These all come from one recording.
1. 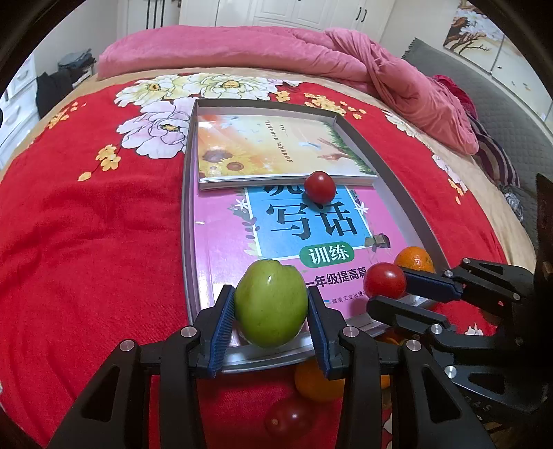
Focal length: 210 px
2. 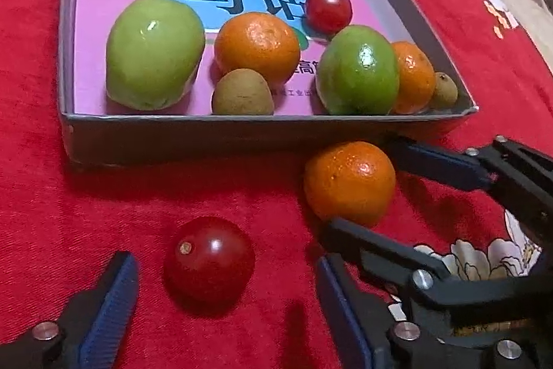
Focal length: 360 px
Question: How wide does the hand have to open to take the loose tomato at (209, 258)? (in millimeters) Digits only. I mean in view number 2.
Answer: 30

